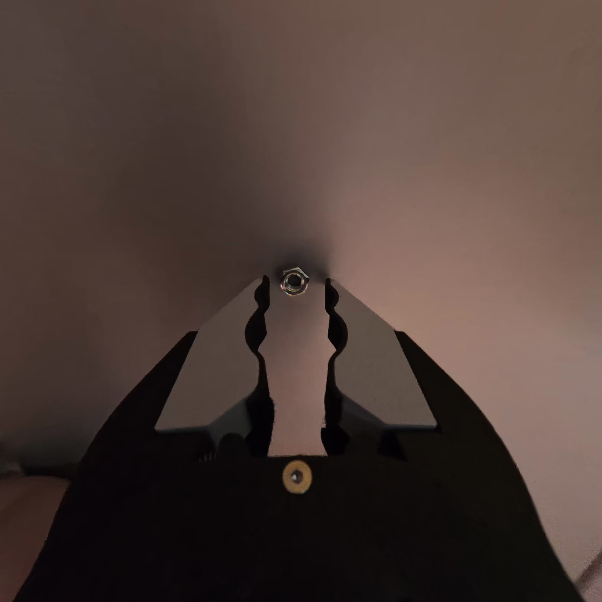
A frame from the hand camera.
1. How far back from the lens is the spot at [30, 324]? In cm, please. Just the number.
17.2
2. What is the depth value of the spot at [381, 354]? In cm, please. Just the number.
8.2
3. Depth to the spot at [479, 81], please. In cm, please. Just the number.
11.9
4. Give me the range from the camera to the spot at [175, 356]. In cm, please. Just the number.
8.2
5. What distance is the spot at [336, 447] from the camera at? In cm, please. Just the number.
20.8
